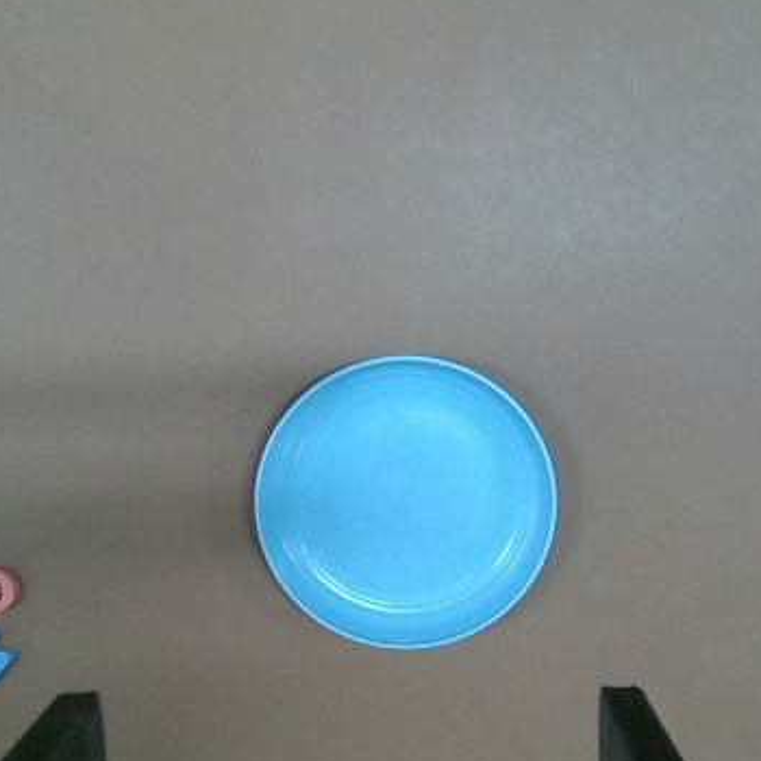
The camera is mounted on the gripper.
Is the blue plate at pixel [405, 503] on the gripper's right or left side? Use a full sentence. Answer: To center on the blue plate at pixel [405, 503], the arm must translate right.
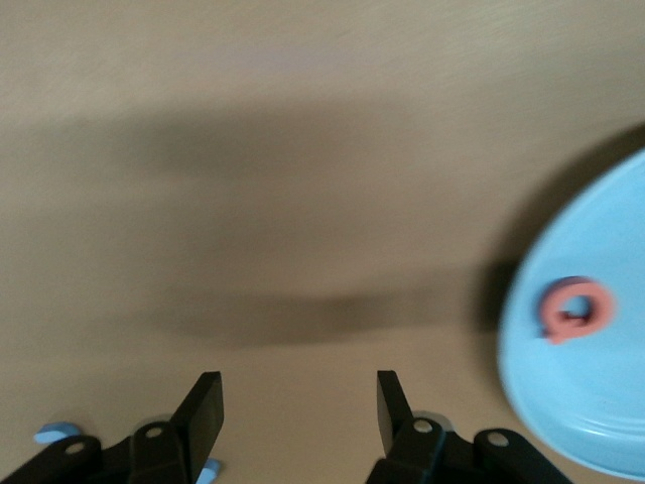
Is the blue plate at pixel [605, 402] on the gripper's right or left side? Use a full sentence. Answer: To center on the blue plate at pixel [605, 402], the arm must translate right.
